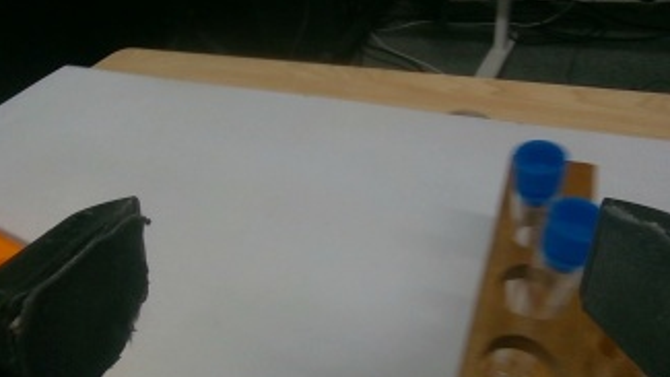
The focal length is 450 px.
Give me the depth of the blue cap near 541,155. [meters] Its depth is about 0.146 meters.
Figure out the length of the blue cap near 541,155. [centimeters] About 2.1 centimeters.
